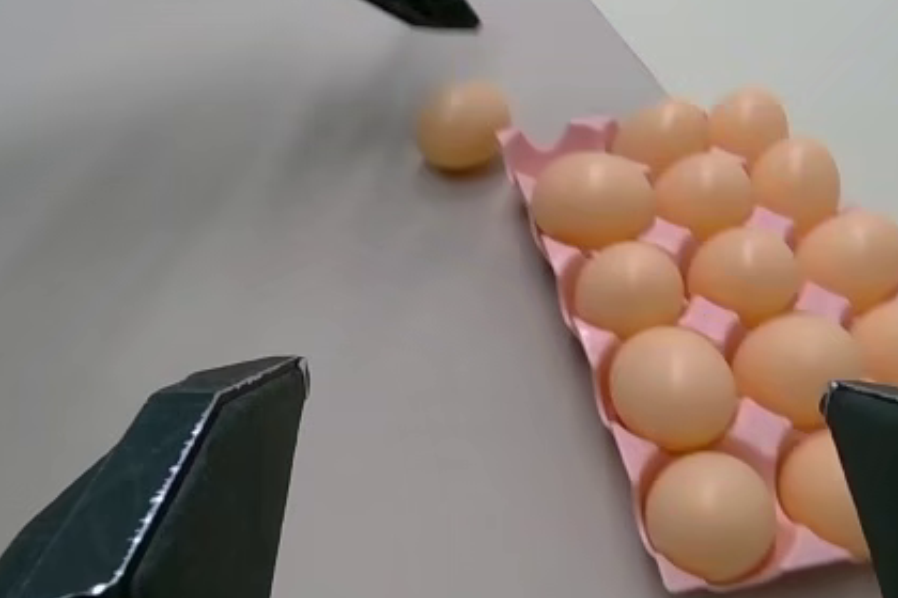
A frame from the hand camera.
Q1. Is the loose egg wider than what fits between fingers that open to 3 centimetres? Yes or no?
A1. yes

Q2. in this photo, which way does the carton at (x=708, y=323) have to slide to end up at the loose egg: right or left?
A2. left

Q3. From the carton at (x=708, y=323), is the loose egg down or up in the frame?
A3. up

